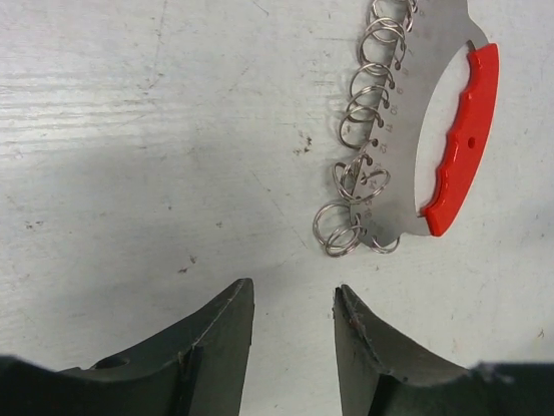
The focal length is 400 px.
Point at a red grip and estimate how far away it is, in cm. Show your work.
Location: (466, 137)
Opposite edges: (436, 236), (493, 44)
Apparent size = √((493 − 436)² + (236 − 44)²) = 200 px
Physical size ≈ 11.7 cm
Distance from the camera = focal length × physical size / apparent size = 400 × 11.7 / 200 = 23.4 cm
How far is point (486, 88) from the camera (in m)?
0.233
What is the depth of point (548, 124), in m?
0.275
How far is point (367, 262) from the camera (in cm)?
22.3
